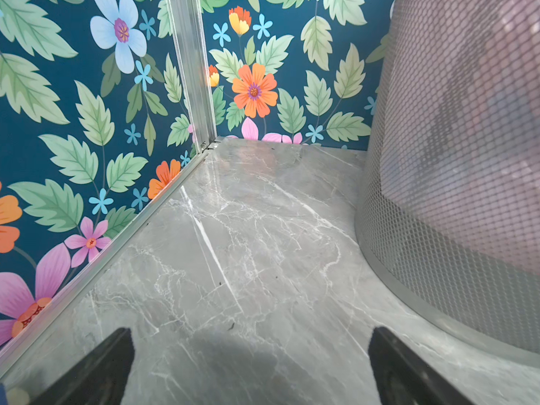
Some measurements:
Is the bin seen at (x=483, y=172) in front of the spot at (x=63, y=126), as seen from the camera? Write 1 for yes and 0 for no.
1

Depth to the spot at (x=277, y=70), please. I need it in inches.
16.4 in

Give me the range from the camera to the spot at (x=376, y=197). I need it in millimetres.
228 mm

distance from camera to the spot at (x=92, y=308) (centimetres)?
20.6 cm

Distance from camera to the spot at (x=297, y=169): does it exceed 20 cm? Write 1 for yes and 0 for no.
1

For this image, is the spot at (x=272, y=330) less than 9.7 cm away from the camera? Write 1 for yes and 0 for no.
0

